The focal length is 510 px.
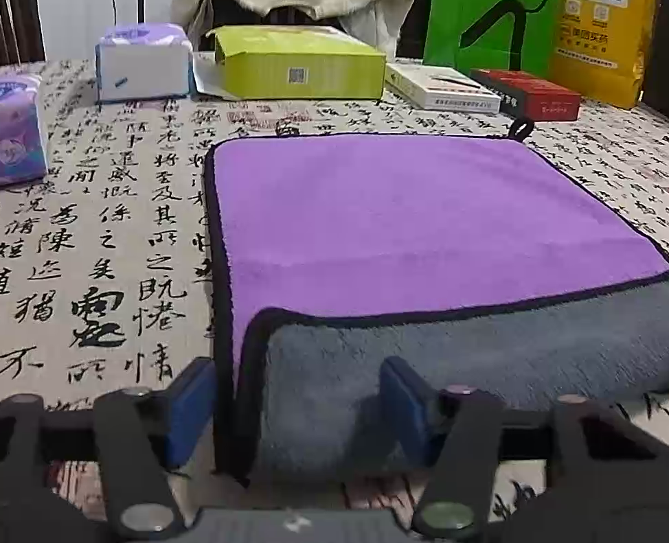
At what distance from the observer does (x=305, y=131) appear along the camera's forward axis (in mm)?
432

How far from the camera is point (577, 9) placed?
653 mm

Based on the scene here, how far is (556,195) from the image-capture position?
14.03 inches

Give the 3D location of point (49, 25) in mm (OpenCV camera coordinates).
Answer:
(-796, -686, 1158)

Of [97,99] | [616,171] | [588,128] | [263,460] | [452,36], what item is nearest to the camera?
[263,460]

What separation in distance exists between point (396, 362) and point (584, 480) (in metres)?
0.078

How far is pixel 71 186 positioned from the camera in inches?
12.26

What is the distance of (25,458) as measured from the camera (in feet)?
0.221

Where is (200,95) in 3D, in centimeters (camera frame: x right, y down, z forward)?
(-14.0, -18.4, 50.4)

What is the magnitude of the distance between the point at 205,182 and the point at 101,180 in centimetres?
7.6

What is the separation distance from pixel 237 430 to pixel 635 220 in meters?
0.347

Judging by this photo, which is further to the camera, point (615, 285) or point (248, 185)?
point (248, 185)

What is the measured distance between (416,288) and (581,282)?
0.099 m

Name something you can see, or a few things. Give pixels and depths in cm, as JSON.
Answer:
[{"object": "towel", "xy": [412, 210], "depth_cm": 31.2}]

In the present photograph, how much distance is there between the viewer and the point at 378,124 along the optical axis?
468 millimetres

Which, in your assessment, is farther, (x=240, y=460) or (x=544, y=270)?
(x=544, y=270)

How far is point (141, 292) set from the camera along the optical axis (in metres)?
0.228

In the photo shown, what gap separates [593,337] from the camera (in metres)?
0.194
